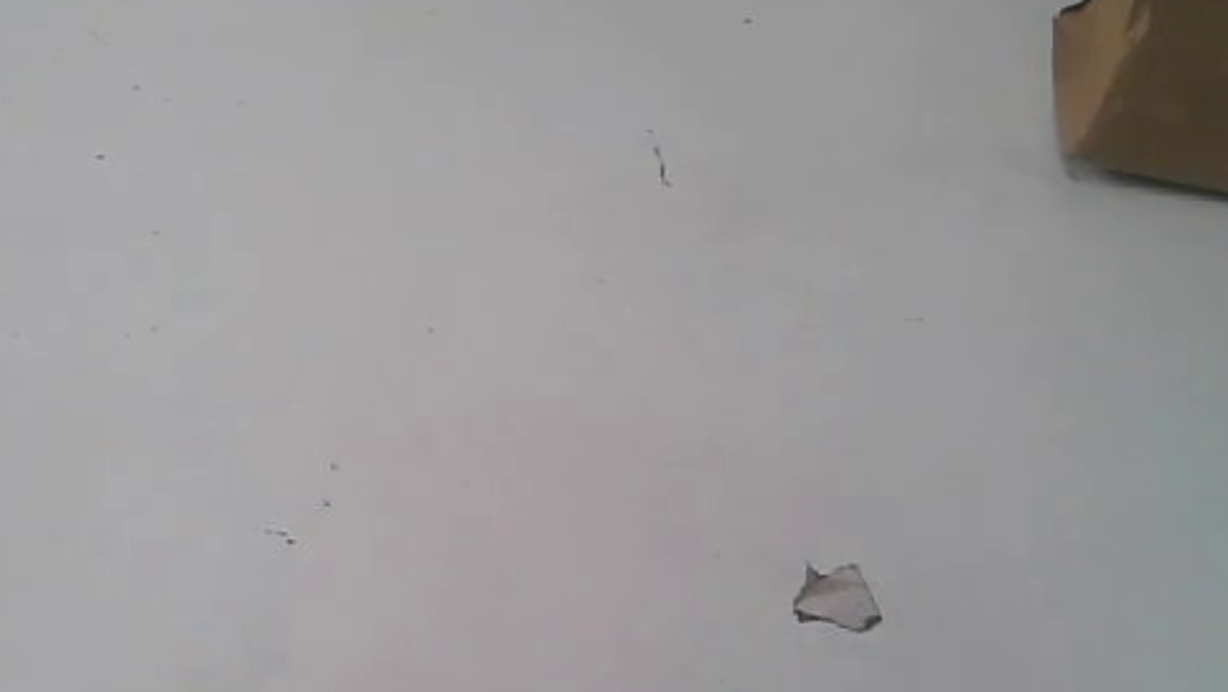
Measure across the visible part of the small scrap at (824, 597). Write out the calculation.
Actual size ≈ 2.0 cm
Opposite edges: (794, 597), (875, 597)
Size in pixels = 875 - 794 = 81 px
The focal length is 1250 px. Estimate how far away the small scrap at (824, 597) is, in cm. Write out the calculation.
Distance = focal length * actual size / size in pixels = 1250 * 2.0 / 81 = 30.9 cm
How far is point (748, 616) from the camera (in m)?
0.31
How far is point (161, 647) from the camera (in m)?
0.30
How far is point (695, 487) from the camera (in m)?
0.34
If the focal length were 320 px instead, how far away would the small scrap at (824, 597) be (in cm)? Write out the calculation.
Distance = focal length * actual size / size in pixels = 320 * 2.0 / 81 = 7.9 cm
